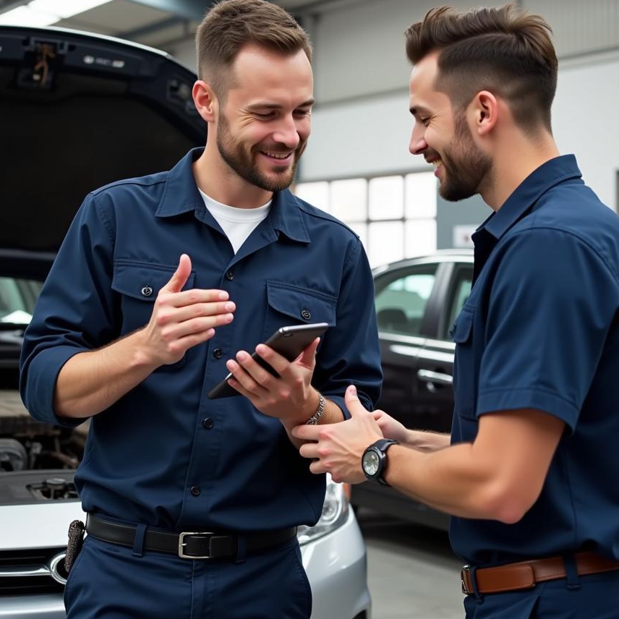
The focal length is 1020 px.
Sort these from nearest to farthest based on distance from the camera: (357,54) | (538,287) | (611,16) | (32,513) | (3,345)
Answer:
(538,287) < (32,513) < (3,345) < (611,16) < (357,54)

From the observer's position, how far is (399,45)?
533 inches

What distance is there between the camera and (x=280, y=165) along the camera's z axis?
1.91m

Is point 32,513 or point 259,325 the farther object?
point 32,513

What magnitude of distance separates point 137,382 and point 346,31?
13282mm

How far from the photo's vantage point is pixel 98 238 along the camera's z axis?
1.88 meters

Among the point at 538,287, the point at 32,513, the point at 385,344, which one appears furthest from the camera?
the point at 385,344

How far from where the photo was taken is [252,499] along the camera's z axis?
6.06 ft

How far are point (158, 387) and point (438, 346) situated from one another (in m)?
3.18

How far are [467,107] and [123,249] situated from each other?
69cm

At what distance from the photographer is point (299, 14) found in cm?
1489

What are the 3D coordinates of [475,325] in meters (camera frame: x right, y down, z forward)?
(0.26, 0.03, 1.57)

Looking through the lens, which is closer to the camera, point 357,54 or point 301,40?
point 301,40

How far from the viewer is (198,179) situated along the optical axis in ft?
6.66

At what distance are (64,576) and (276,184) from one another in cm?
112

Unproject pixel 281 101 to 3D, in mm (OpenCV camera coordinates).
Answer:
(-52, -386, 1887)

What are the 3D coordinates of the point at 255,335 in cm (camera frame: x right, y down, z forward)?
(-10, 5, 191)

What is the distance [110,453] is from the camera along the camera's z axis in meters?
1.84

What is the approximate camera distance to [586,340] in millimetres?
1409

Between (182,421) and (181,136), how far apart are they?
1571mm

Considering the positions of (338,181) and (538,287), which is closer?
(538,287)

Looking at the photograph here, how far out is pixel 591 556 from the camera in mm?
1516

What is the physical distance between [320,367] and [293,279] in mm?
193
